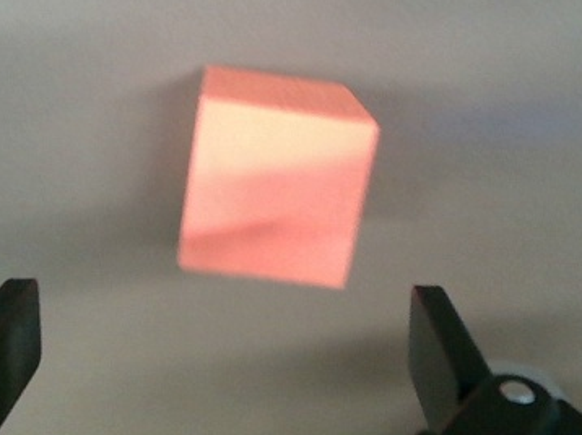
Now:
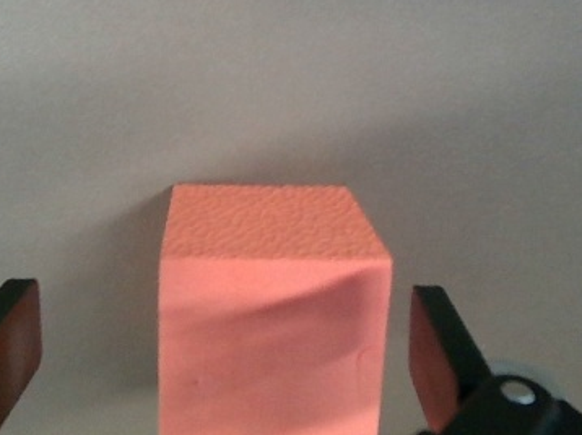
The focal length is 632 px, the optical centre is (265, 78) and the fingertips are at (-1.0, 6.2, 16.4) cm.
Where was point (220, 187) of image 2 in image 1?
[244, 70]
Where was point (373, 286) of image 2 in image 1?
[360, 143]
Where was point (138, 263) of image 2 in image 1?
[169, 129]
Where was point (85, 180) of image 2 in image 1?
[134, 52]
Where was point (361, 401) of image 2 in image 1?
[339, 232]
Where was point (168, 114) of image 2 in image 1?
[209, 6]
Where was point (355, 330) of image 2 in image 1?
[341, 175]
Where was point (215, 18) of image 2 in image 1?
out of view
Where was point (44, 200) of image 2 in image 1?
[99, 63]
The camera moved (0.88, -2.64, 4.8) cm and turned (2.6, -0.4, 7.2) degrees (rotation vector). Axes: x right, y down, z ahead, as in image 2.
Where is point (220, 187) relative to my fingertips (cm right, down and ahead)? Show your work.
Same point in image 1: (244, 70)
Lens distortion: small
Without the rotation = (244, 70) rotated by (-2.6, 0.4, -7.2) degrees = (249, 101)
Shift in y = 101 - 187 = -86 px
Pixels from centre = 101 - 78 = 23 px
Depth = (focal length * move down - pixels from centre * move ahead) / shift = (632 * (-2.64) - 23 * 4.8) / (-86) = (-1668.48 - 110.4) / (-86) = -1778.88 / (-86) = 20.7 cm
Right of the camera = (x - centre x) * depth / focal length = (220 - 265) * 20.7 / 632 = -1.5 cm
Down from the camera = (y - centre y) * depth / focal length = (187 - 78) * 20.7 / 632 = 3.6 cm
Offset = (right, down, depth) - fingertips = (-1.5, 3.6, 20.7) - (-1.0, 6.2, 16.4) = (-0.5, -2.6, 4.3) cm
Between the fingers? no
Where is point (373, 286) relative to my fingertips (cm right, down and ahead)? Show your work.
Same point in image 1: (360, 143)
Lens distortion: small
Without the rotation = (360, 143) rotated by (-2.6, 0.4, -7.2) degrees = (374, 159)
Shift in y = 159 - 286 = -127 px
Pixels from centre = 159 - 78 = 81 px
Depth = (focal length * move down - pixels from centre * move ahead) / shift = (632 * (-2.64) - 81 * 4.8) / (-127) = (-1668.48 - 388.8) / (-127) = -2057.28 / (-127) = 16.2 cm
Right of the camera = (x - centre x) * depth / focal length = (373 - 265) * 16.2 / 632 = 2.8 cm
Down from the camera = (y - centre y) * depth / focal length = (286 - 78) * 16.2 / 632 = 5.3 cm
Offset = (right, down, depth) - fingertips = (2.8, 5.3, 16.2) - (-1.0, 6.2, 16.4) = (3.8, -0.9, -0.2) cm
Between the fingers? maybe
